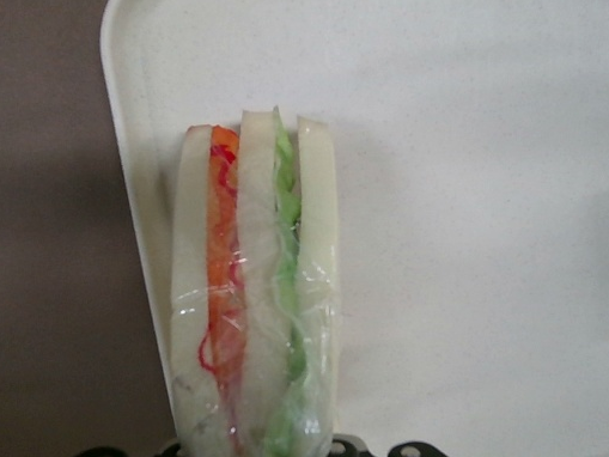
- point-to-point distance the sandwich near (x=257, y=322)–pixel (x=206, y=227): 1.3 inches.
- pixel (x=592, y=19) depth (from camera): 7.2 inches.
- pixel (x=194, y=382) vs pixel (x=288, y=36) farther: Pixel (x=288, y=36).
